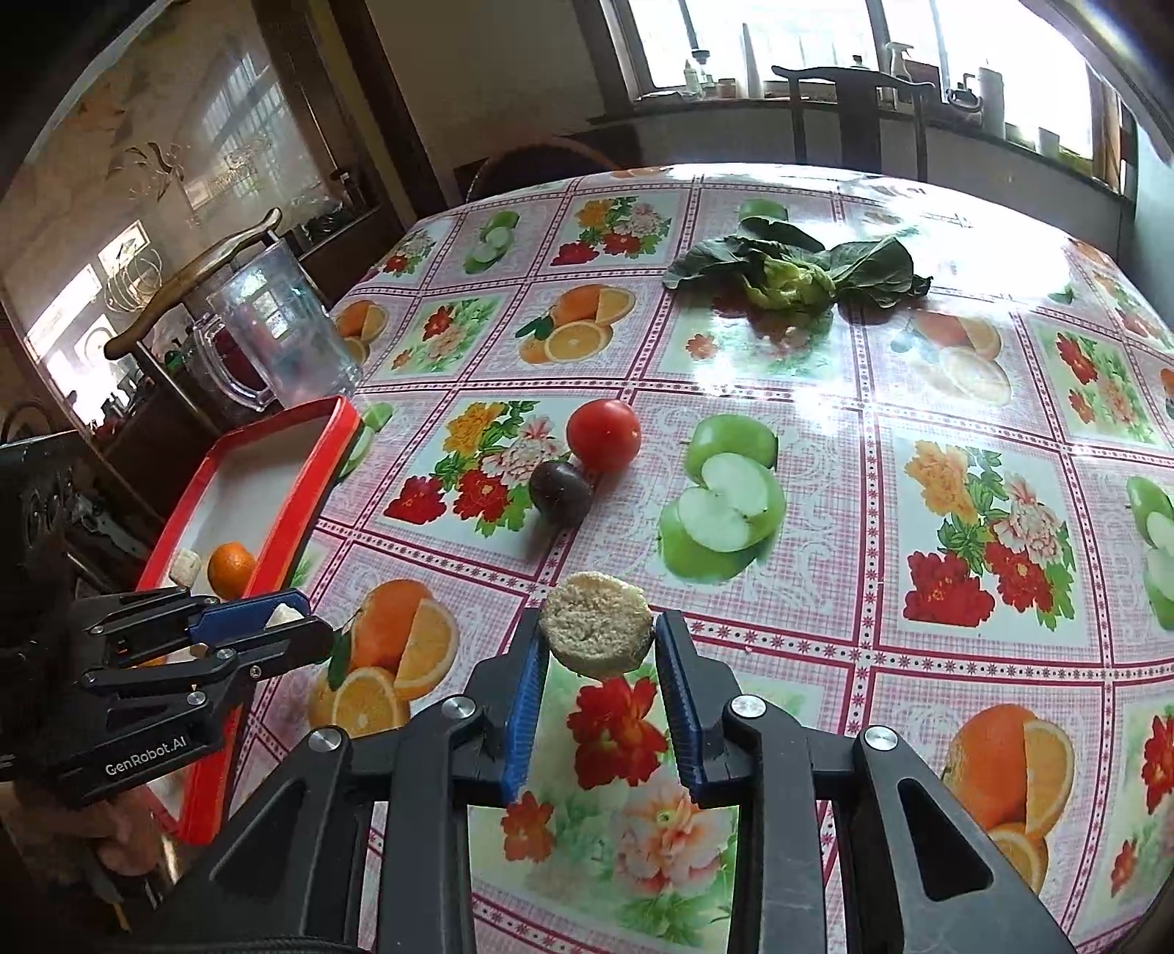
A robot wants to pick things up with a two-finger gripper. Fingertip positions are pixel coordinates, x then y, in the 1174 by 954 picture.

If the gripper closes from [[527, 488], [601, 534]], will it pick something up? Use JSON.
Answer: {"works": true}

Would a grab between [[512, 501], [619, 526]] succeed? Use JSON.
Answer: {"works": true}

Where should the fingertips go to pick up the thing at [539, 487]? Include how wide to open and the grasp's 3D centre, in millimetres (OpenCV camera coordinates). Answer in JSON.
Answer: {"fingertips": [[521, 494], [616, 519]], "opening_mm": 48, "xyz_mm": [-14, 0, 190]}

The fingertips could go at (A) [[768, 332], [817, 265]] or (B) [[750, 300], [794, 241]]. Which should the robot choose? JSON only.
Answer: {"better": "A", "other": "slips"}

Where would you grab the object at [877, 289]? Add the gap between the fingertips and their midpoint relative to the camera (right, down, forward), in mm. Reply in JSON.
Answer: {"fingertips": [[790, 327], [832, 259]], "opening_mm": 80, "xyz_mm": [133, -133, 232]}

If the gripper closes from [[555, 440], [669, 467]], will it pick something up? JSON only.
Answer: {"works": true}

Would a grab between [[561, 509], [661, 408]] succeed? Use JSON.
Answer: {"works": false, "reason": "blocked"}

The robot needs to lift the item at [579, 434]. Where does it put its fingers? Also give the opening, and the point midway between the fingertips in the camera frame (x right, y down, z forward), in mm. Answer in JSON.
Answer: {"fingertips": [[549, 450], [674, 454]], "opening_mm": 60, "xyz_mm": [5, -24, 202]}

